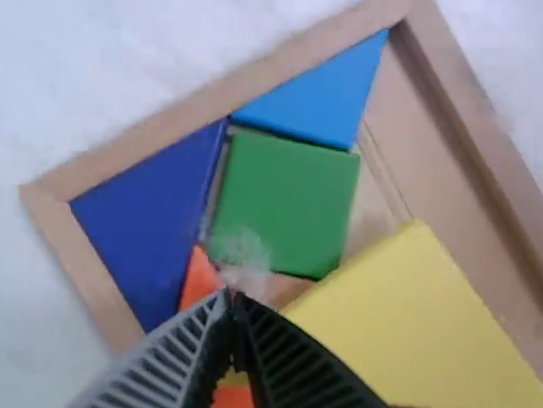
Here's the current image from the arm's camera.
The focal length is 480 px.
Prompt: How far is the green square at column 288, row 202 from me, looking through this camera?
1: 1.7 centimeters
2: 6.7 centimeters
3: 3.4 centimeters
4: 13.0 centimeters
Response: 4

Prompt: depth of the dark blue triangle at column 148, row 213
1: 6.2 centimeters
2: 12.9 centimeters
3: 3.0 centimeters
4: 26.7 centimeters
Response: 2

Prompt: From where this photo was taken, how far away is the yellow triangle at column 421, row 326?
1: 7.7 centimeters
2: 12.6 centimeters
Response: 2

